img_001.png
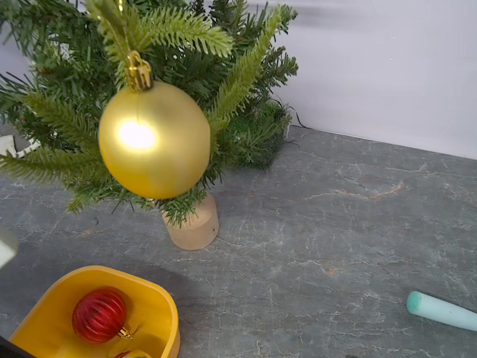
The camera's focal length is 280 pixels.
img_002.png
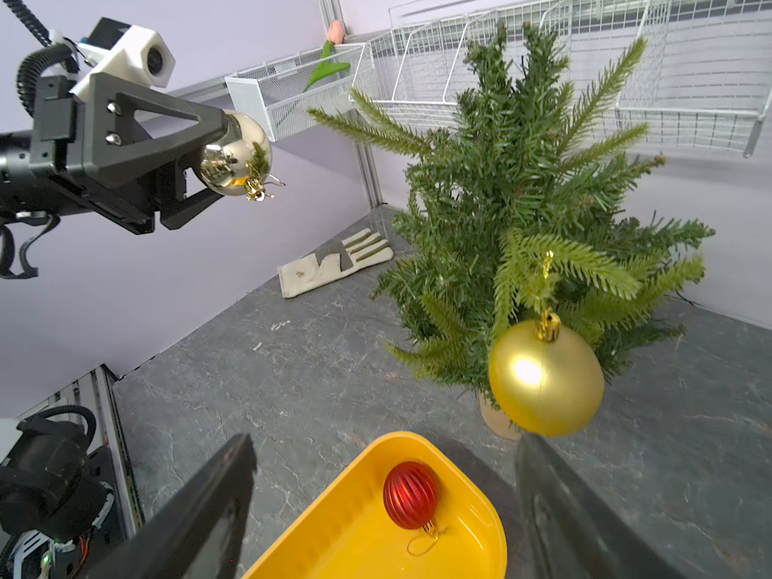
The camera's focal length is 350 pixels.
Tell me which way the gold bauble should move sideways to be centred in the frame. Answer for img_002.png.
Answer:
Left.
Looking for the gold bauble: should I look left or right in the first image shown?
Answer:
Left.
